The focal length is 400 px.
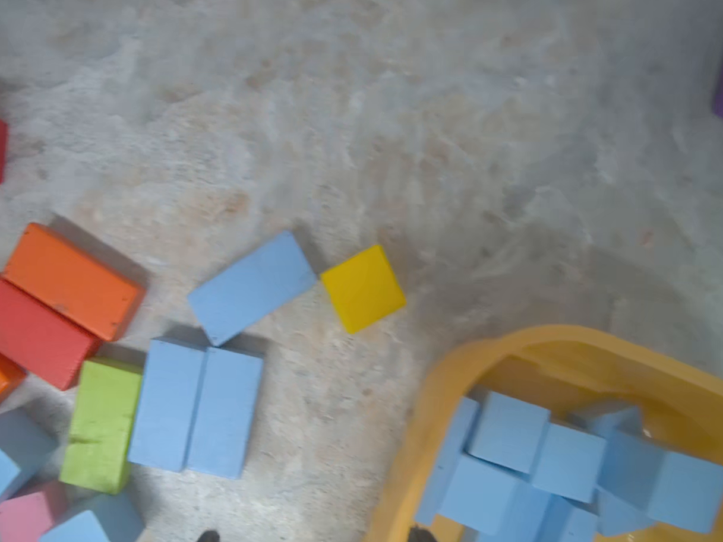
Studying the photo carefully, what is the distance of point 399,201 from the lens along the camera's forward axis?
0.22m

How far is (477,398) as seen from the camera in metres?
0.20

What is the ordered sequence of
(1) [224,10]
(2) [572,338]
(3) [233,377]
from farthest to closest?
(1) [224,10]
(3) [233,377]
(2) [572,338]

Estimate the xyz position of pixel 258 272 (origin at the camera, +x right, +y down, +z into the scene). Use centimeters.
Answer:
(-5.2, 0.1, 19.6)

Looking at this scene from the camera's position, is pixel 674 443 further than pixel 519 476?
Yes

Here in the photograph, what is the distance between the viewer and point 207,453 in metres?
0.19

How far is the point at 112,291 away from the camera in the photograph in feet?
0.61

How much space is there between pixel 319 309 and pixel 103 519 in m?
0.14

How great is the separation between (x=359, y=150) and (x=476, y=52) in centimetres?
7.9

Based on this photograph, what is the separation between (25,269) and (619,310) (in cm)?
31.1

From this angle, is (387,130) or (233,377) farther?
(387,130)

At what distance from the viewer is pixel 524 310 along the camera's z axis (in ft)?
0.75

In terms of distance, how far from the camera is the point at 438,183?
22.6cm

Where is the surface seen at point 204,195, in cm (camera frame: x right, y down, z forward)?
(-8.5, -3.6, 20.9)

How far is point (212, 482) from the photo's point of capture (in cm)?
20.1

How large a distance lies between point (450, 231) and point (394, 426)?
0.339 feet

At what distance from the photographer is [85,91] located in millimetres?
204

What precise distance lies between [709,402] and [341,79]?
0.22m

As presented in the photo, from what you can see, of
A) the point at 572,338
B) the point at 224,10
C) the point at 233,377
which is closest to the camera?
the point at 572,338

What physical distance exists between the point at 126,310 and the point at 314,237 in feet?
0.33

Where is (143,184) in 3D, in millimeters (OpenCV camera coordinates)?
(-116, -42, 205)

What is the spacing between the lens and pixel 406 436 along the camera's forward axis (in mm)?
207

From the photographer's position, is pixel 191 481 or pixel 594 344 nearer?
pixel 594 344
